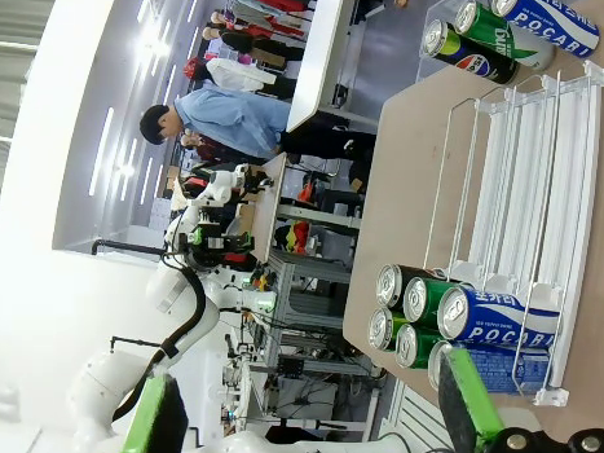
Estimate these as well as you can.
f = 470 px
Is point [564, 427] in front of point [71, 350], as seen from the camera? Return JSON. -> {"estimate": true}
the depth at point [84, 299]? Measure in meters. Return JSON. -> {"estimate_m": 3.54}
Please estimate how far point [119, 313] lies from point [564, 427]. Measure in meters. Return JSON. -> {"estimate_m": 3.69}
